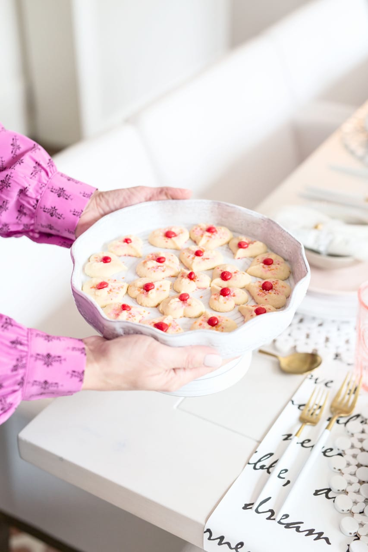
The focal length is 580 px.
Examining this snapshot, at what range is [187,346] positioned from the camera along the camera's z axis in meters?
0.72

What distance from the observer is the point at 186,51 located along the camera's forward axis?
14.1ft

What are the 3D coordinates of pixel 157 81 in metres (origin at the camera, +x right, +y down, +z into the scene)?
(-0.19, -1.40, 4.13)

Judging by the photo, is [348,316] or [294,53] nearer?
[348,316]

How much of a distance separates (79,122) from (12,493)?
111 inches

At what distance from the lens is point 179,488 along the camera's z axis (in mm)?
776

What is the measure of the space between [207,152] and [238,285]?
1102 millimetres

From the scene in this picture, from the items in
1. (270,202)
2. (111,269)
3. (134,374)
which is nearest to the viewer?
(134,374)

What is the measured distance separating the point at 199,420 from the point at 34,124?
3.28 meters

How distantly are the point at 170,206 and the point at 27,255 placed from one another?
444 millimetres

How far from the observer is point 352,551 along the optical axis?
0.68 m

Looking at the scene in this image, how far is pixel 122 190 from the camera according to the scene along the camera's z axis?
105cm

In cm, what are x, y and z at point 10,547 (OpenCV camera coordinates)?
(-45, 70, 149)

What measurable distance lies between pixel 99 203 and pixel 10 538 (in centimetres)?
110

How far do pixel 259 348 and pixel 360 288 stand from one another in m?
0.21

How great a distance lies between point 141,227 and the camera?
1016 mm

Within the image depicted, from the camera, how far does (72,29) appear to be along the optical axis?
10.7 ft

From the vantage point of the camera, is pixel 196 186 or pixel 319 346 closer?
pixel 319 346

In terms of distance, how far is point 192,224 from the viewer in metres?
1.03

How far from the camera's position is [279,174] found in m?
2.23

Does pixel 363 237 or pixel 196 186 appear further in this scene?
pixel 196 186

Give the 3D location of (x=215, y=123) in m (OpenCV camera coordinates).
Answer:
(0.11, -0.51, 1.92)

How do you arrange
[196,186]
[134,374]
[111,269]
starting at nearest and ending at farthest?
[134,374]
[111,269]
[196,186]
